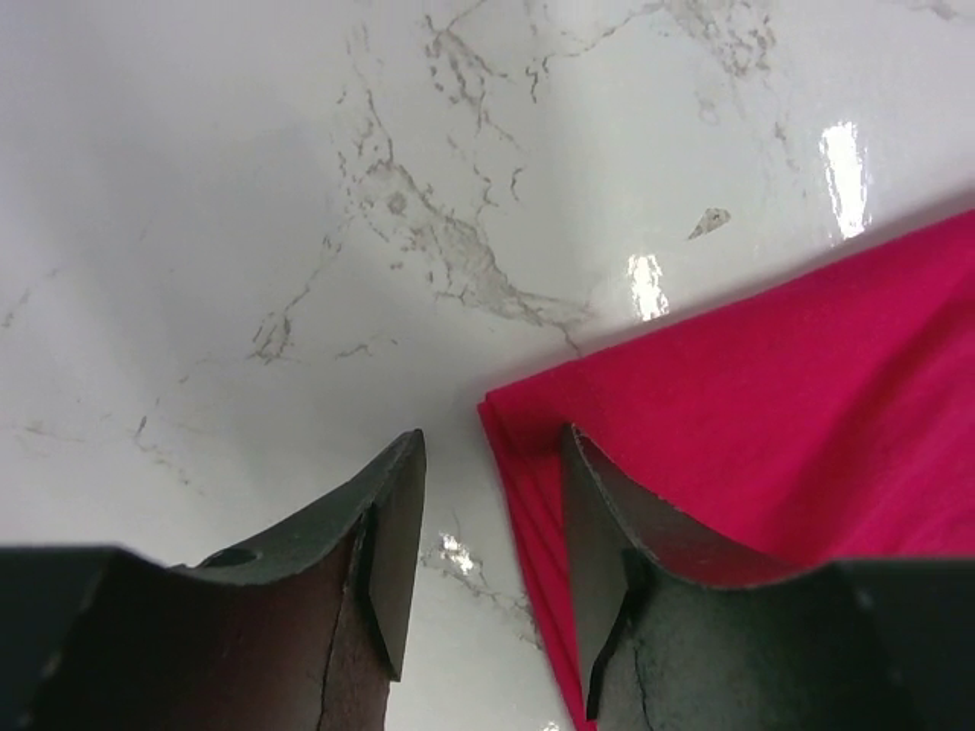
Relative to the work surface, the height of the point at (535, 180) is 0.0 inches.
